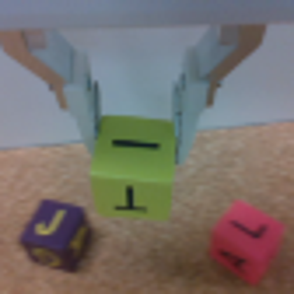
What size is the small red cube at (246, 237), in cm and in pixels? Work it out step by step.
Physical span ≈ 4.0 cm
Edges: (228, 265), (261, 216)
Span in the image = √((261 - 228)² + (265 - 216)²) = 59 px
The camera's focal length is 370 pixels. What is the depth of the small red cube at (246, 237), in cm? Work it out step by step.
Depth = focal length · physical span / span in the image = 370 · 4.0 / 59 = 25.1 cm
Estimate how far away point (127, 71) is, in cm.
31.2
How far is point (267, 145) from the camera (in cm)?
34.3
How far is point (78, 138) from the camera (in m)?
0.360
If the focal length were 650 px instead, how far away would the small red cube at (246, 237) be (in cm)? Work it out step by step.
Depth = focal length · physical span / span in the image = 650 · 4.0 / 59 = 44.1 cm
